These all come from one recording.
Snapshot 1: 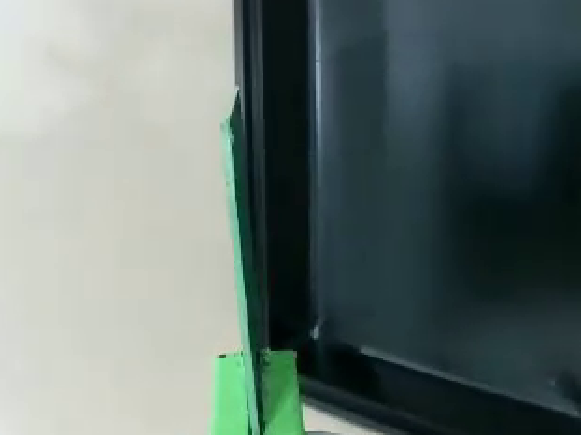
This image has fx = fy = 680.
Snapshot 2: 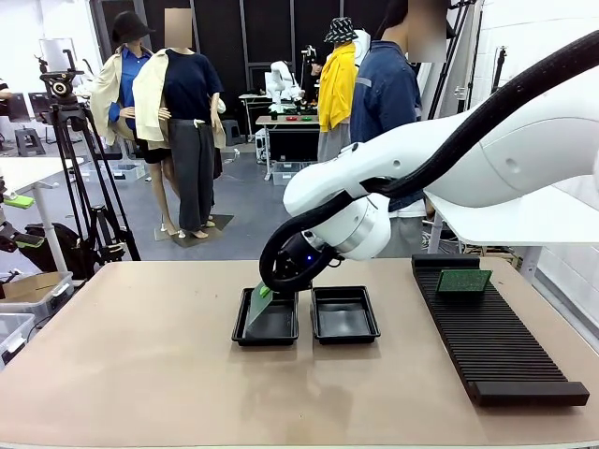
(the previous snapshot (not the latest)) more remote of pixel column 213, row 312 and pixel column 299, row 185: pixel column 213, row 312
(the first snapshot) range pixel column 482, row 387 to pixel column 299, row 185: 99mm
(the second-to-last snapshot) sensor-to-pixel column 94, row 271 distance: 362mm
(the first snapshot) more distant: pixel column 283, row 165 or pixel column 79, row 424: pixel column 79, row 424
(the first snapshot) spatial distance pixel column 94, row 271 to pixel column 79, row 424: 128mm
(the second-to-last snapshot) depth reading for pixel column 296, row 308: 261mm
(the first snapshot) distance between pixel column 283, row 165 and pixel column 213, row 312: 100mm
